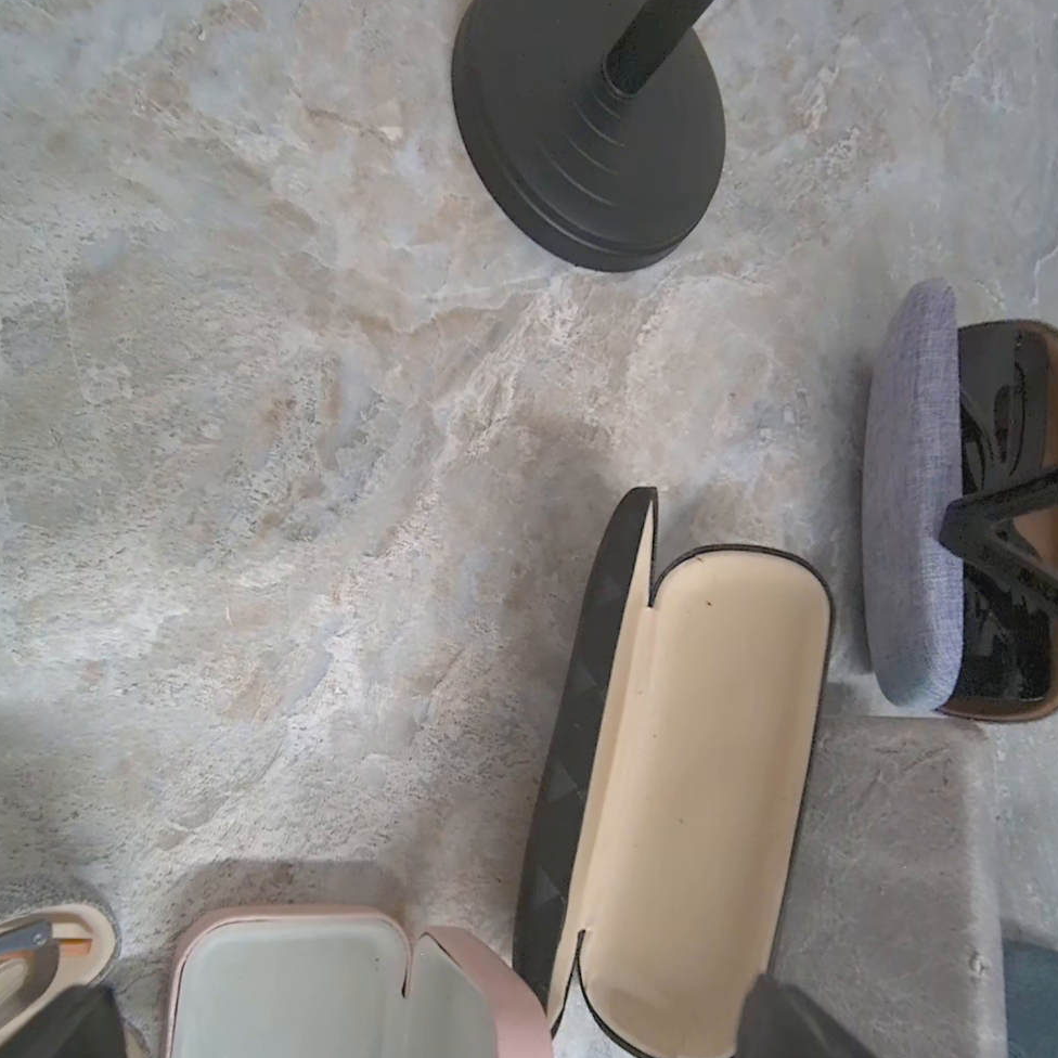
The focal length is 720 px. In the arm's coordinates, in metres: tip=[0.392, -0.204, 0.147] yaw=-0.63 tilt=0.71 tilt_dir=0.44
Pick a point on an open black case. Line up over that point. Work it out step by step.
Open black case: pixel (685, 794)
Going straight down, the gripper lands at: (264, 842)
Offset right in the picture ≈ 0.144 m
Offset up in the picture ≈ 0.007 m
Picture right, in the arm's axes = (cos(yaw), sin(yaw)) = (cos(-0.63), sin(-0.63)) = (0.808, -0.589)
Picture up, in the arm's axes = (-sin(yaw), cos(yaw)) = (0.589, 0.808)
Move = offset right × picture right + offset up × picture up = 0.144 × (0.808, -0.589) + 0.007 × (0.589, 0.808) = (0.120, -0.079) m
Goal = tip + move = (0.392, -0.204) + (0.120, -0.079) = (0.512, -0.283) m
Length of the move = √(0.120² + (-0.079)²) = 0.144 m
Lined up before the move (within 0.02 m)? 0.144 ≥ 0.02, so no
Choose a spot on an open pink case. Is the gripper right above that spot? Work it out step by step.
Open pink case: pixel (325, 1043)
Going straight down, the gripper lands at: (264, 842)
Offset right in the picture ≈ 0.018 m
Offset up in the picture ≈ -0.054 m
Picture right, in the arm's axes = (cos(yaw), sin(yaw)) = (cos(-0.63), sin(-0.63)) = (0.808, -0.589)
Picture up, in the arm's axes = (-sin(yaw), cos(yaw)) = (0.589, 0.808)
Move = offset right × picture right + offset up × picture up = 0.018 × (0.808, -0.589) + (-0.054) × (0.589, 0.808) = (-0.017, -0.054) m
Goal = tip + move = (0.392, -0.204) + (-0.017, -0.054) = (0.375, -0.258) m
Length of the move = √((-0.017)² + (-0.054)²) = 0.057 m
Lined up (within 0.02 m)? 0.057 ≥ 0.02, so no
